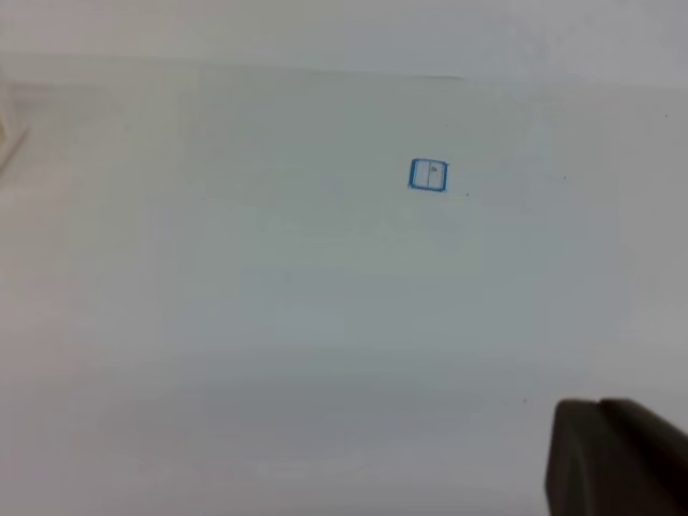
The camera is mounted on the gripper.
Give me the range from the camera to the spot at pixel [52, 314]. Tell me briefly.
From the viewpoint of this photo, the spot at pixel [52, 314] is 0.323m away.
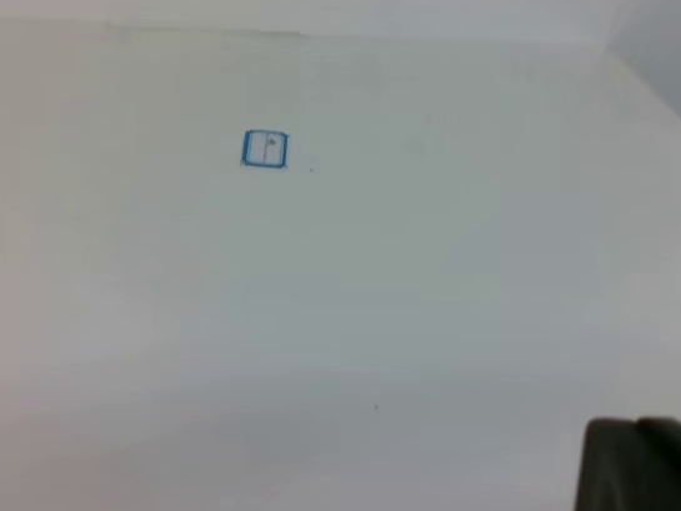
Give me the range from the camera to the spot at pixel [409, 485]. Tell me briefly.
From the viewpoint of this photo, the spot at pixel [409, 485] is 0.283m away.
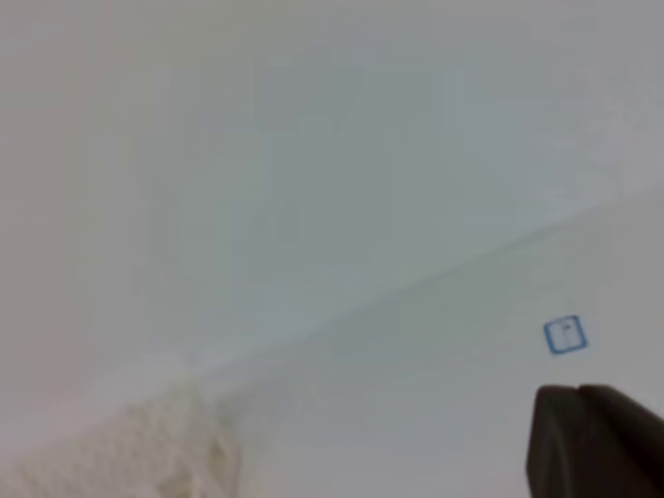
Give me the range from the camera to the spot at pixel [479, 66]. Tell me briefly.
From the viewpoint of this photo, the spot at pixel [479, 66] is 0.530m away.
